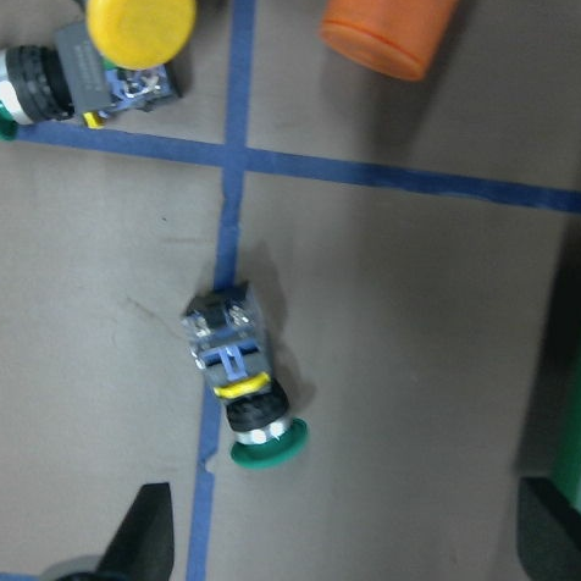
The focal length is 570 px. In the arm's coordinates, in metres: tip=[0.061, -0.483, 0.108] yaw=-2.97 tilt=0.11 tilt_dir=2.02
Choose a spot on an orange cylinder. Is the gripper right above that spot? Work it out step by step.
Orange cylinder: at (392, 34)
Spot straight below the gripper: (315, 352)
Offset right in the image ≈ 0.029 m
Offset up in the image ≈ 0.137 m
Image right, in the arm's axes = (cos(yaw), sin(yaw)) = (cos(-2.97), sin(-2.97)) = (-0.985, -0.171)
Image up, in the arm's axes = (-sin(yaw), cos(yaw)) = (0.171, -0.985)
Move = offset right × image right + offset up × image up = 0.029 × (-0.985, -0.171) + 0.137 × (0.171, -0.985) = (-0.005, -0.140) m
Goal = tip + move = (0.061, -0.483) + (-0.005, -0.140) = (0.056, -0.623) m
Length of the move = √((-0.005)² + (-0.140)²) = 0.140 m
Lined up (within 0.02 m)? 0.140 ≥ 0.02, so no
